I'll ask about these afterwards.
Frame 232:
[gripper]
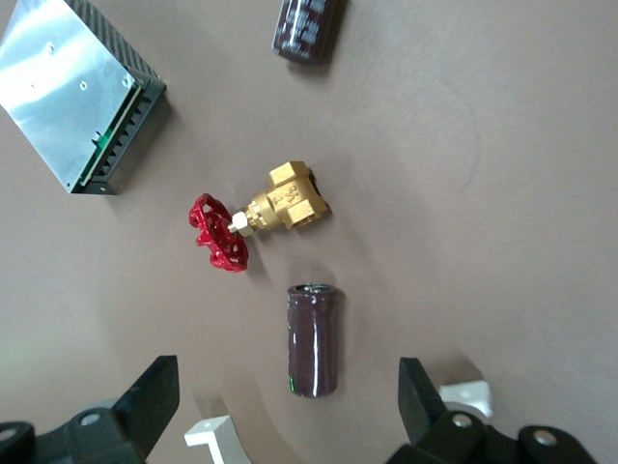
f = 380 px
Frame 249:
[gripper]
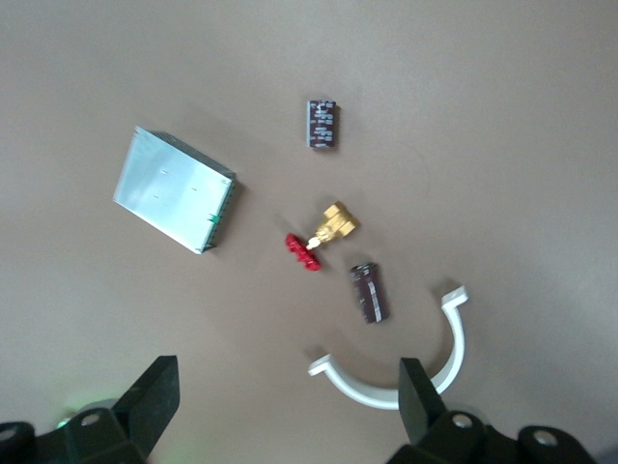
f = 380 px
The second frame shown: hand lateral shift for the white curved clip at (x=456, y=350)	16cm right
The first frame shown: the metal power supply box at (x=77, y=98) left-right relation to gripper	left
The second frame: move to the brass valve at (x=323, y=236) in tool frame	2cm right, then 4cm up, then 24cm forward
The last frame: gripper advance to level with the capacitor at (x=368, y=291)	24cm
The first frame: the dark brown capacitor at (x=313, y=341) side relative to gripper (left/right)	right
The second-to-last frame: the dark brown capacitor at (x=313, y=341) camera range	22cm
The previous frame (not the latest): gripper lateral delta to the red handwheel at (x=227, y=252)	4cm left
